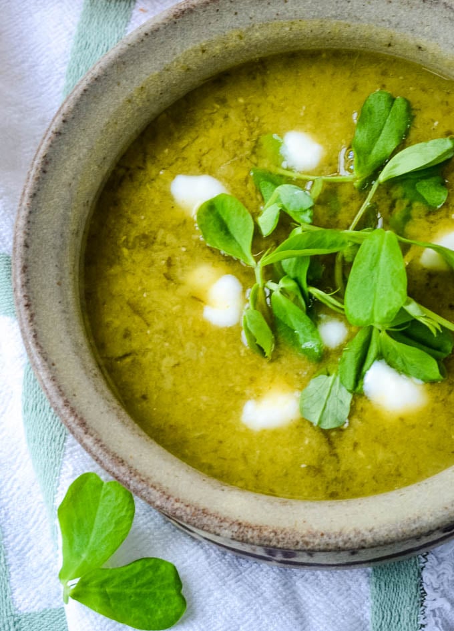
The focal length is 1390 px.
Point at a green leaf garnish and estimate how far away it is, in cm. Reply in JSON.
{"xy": [94, 547], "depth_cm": 40.8}
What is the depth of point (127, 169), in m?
0.415
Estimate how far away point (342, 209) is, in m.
0.403
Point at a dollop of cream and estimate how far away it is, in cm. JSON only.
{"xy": [392, 388], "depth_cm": 38.9}
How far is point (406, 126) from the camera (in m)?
0.403
